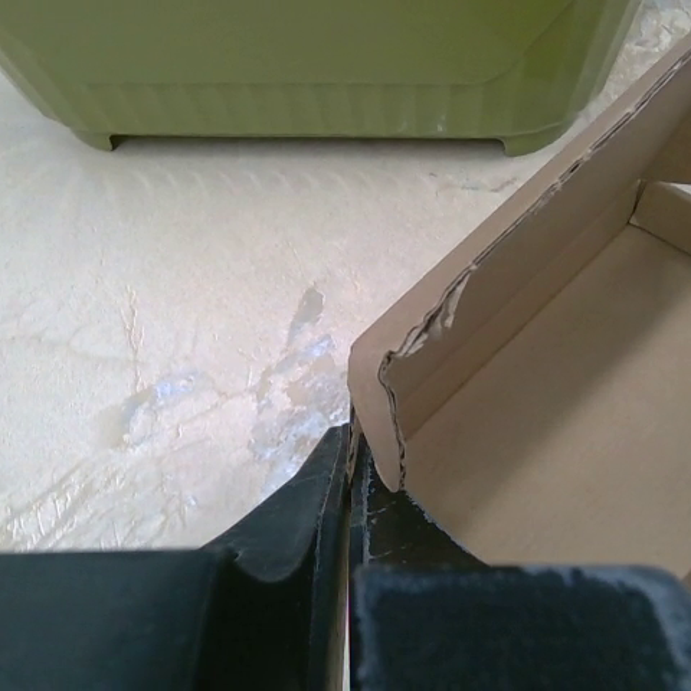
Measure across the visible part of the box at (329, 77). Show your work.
Actual size ≈ 30.4 cm
Edge pixels: (10, 77), (606, 77)
Size in the image = 606 - 10 = 596 px
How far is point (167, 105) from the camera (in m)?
0.291
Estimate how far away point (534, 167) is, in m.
0.319
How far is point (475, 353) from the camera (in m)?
0.264
